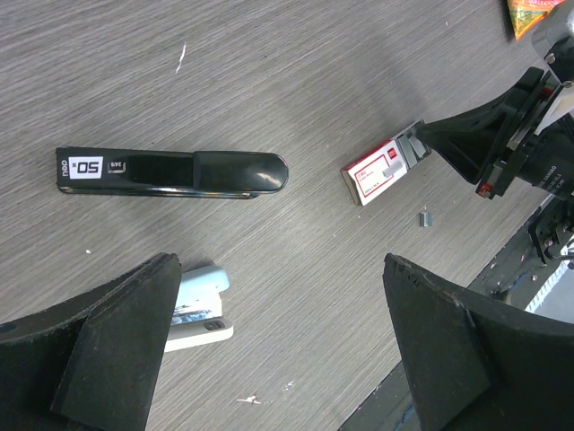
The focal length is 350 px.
From where this photo was taken, how far away is the surface at (x=145, y=174)? Use mm. Answer in a sentence.
Answer: I'd estimate 219 millimetres.
depth of the surface at (x=387, y=389)
Use mm. Tell me briefly.
Answer: 387 millimetres, roughly.
Estimate the distance between the camera and the surface at (x=52, y=366). Use mm. Tell me briefly.
Answer: 67 millimetres or so.
